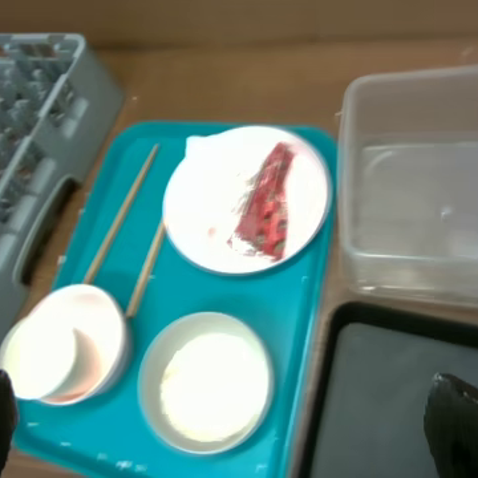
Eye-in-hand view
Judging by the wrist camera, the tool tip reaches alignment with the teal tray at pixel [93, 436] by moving down.
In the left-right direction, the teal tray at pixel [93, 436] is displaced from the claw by 13 cm to the left.
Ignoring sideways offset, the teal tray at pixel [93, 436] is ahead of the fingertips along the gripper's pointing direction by 24 cm.
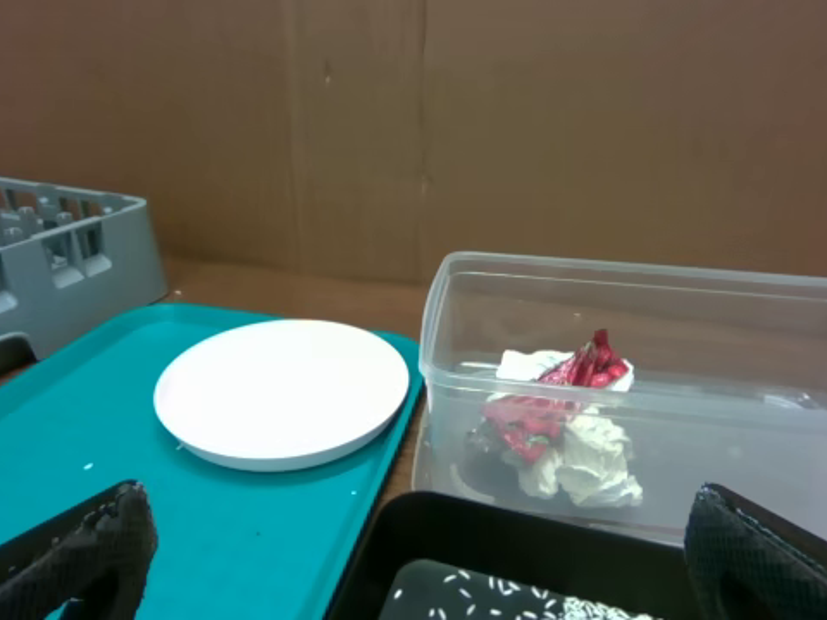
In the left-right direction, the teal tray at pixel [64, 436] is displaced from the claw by 25 cm to the left.
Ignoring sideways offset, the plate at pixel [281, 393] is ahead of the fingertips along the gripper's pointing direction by 29 cm.
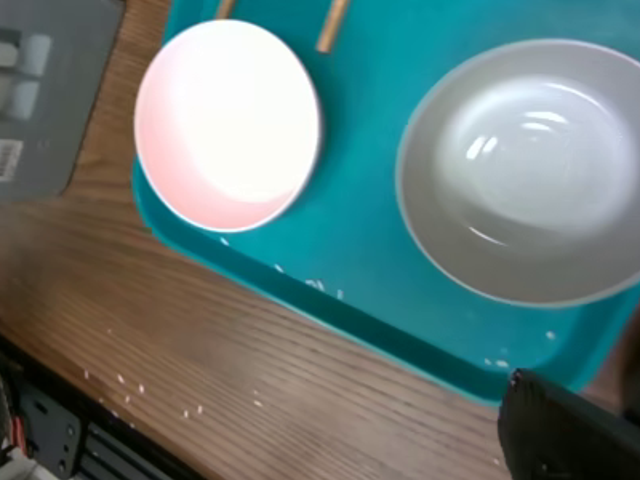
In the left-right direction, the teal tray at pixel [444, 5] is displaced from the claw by 10 cm to the right.
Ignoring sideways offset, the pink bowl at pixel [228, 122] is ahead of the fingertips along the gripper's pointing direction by 24 cm.
